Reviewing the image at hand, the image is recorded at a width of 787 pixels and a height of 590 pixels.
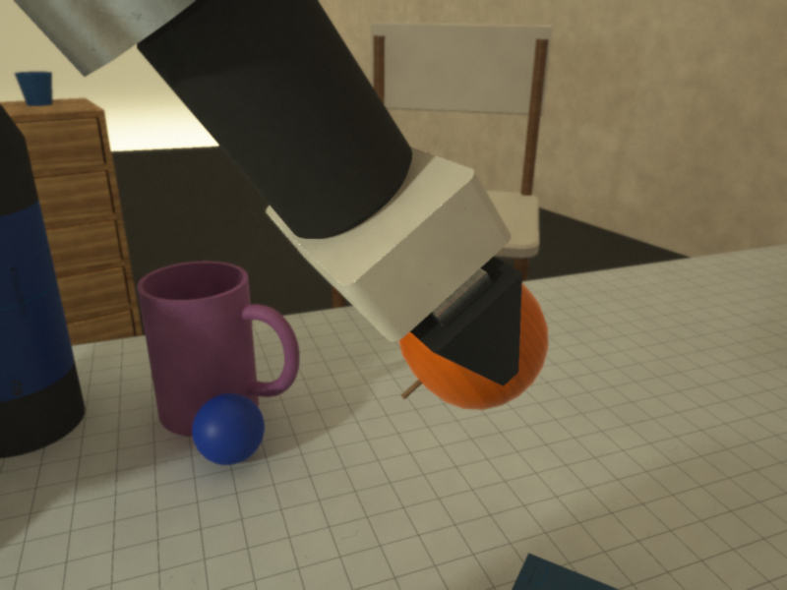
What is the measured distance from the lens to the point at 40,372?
0.379 metres

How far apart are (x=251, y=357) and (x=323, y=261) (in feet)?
0.780

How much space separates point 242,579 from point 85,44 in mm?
252

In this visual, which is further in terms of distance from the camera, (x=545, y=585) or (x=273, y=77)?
(x=545, y=585)

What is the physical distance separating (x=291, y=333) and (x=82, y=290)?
1.404 meters

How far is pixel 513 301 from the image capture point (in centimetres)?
19.8

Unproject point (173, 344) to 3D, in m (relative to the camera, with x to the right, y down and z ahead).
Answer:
(-0.134, 0.030, 0.379)

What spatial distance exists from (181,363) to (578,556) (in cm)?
25.3

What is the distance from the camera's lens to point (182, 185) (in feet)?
11.254

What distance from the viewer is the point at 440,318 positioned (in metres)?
0.191

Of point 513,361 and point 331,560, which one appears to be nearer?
point 513,361

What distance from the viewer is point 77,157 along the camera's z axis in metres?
1.477

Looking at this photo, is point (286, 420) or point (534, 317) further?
point (286, 420)

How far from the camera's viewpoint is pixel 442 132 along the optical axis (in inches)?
144.02

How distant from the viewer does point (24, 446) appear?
386 millimetres

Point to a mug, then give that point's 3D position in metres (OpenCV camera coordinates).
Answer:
(206, 339), at (-0.115, 0.027, 0.380)

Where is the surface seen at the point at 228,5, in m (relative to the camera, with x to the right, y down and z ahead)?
(-0.041, -0.073, 0.156)

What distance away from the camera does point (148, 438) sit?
0.404m
